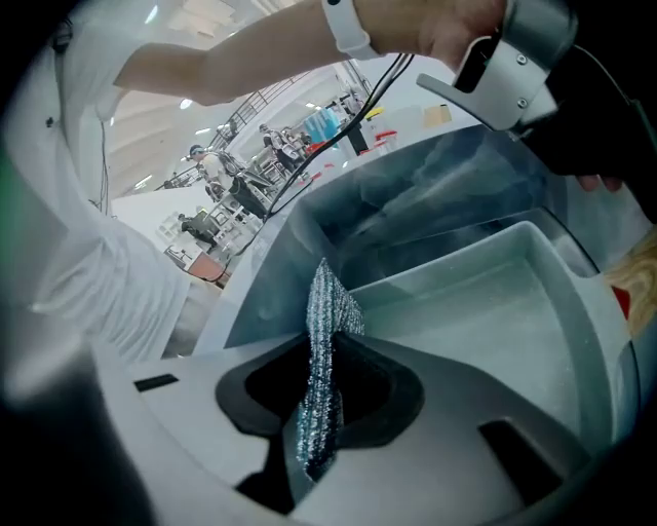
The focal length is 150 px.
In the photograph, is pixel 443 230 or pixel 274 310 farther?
pixel 443 230

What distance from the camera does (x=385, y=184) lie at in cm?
15.3

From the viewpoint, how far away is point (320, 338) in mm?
94

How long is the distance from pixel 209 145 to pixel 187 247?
8.319ft

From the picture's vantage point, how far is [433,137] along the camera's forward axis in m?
0.11

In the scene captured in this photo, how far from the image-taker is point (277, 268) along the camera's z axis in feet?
0.41

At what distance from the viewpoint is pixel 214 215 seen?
240.2 centimetres

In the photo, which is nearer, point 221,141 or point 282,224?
point 282,224

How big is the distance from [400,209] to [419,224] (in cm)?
3.6

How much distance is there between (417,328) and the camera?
0.12m

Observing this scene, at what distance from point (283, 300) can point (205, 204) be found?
3.99 metres

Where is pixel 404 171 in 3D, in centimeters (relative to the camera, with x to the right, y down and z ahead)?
(8.0, -9.0, 13.8)

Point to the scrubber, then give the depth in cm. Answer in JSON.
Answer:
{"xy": [324, 340], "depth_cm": 9.4}

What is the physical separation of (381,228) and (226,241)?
10.469ft

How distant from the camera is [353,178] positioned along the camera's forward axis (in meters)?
0.15

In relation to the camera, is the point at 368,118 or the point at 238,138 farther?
the point at 238,138

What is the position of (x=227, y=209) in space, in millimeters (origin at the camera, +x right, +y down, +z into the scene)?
(-1769, -872, 2386)

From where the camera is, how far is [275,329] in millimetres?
105
